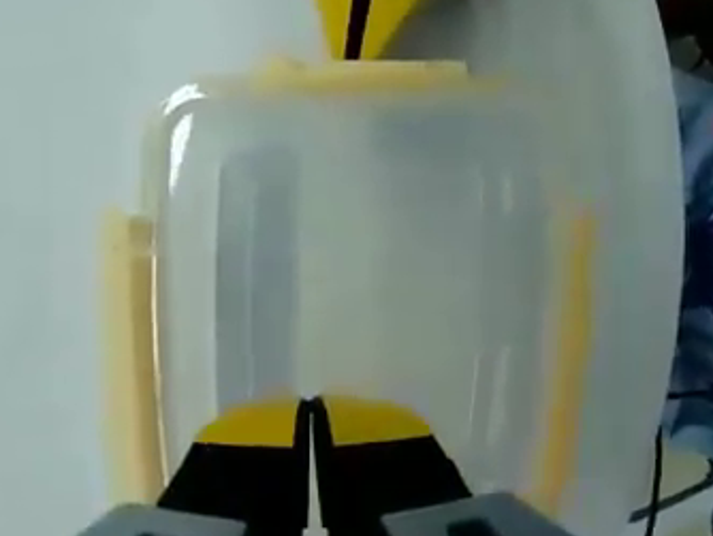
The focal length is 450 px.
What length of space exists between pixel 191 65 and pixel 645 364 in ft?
0.97

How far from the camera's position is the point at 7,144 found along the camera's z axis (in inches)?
7.44

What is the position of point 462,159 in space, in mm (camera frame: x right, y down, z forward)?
(50, -49, 203)

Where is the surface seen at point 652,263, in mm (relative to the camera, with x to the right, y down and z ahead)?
(167, 6, 215)

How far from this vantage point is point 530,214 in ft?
0.68

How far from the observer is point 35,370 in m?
0.20

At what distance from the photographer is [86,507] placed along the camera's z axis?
0.21m

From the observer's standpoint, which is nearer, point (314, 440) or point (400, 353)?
point (314, 440)

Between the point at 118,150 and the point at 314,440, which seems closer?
the point at 314,440

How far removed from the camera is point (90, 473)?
8.14 inches

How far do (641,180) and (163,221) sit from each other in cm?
25.2

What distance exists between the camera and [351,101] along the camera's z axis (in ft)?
0.65

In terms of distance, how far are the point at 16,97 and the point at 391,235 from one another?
0.727 feet

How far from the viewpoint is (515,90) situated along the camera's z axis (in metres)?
0.20

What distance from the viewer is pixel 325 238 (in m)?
0.20

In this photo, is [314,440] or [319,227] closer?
[314,440]

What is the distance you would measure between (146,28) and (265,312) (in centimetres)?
15.7

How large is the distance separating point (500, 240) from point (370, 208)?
6.5 cm

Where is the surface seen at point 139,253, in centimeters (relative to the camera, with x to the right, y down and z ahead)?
(-6.6, -0.3, 12.6)

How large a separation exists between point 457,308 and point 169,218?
142 mm

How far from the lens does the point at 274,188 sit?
0.20 meters
